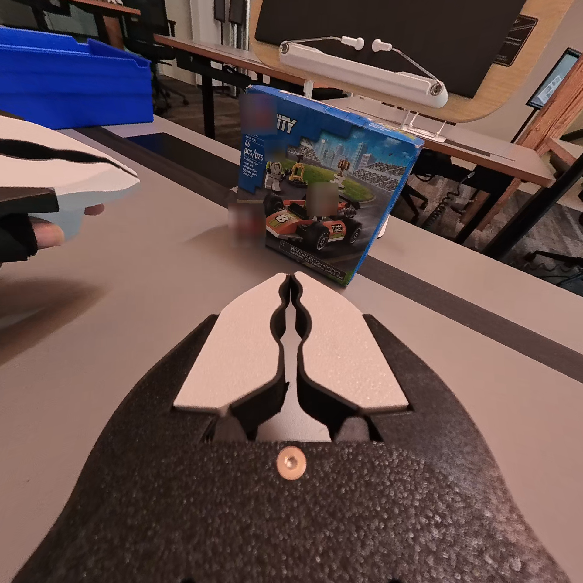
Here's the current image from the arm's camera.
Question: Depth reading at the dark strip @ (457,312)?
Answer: Around 0.279 meters

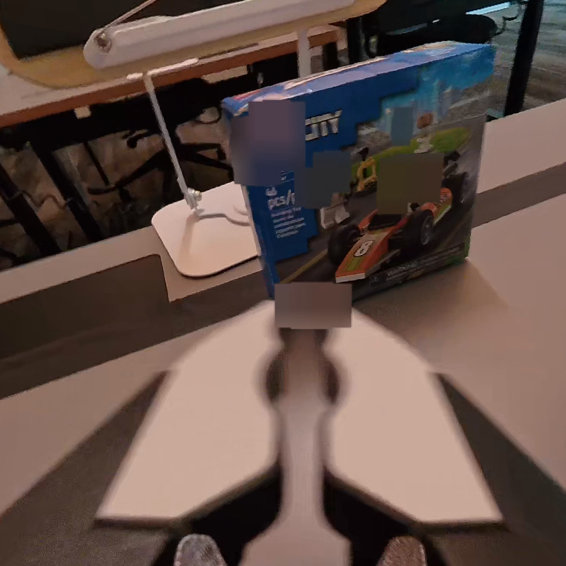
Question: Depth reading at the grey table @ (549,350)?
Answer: Around 0.234 meters

